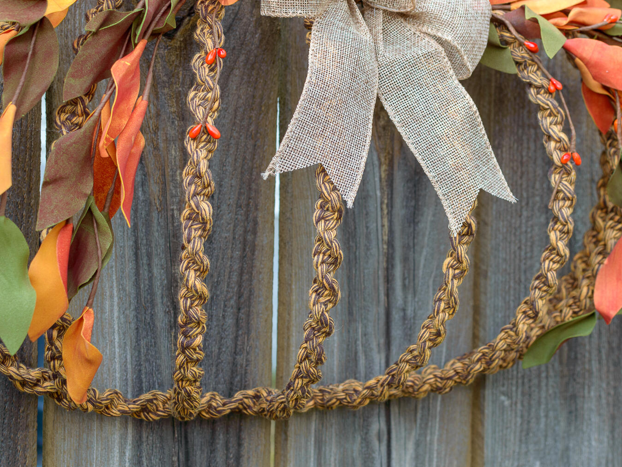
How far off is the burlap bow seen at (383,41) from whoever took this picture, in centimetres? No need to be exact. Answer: 57 cm
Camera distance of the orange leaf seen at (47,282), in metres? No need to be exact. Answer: 0.48 m
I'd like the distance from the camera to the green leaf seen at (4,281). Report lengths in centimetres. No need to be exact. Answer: 48 cm
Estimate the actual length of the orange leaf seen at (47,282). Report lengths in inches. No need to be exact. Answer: 3 in
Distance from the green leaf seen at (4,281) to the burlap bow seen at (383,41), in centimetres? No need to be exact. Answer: 30 cm
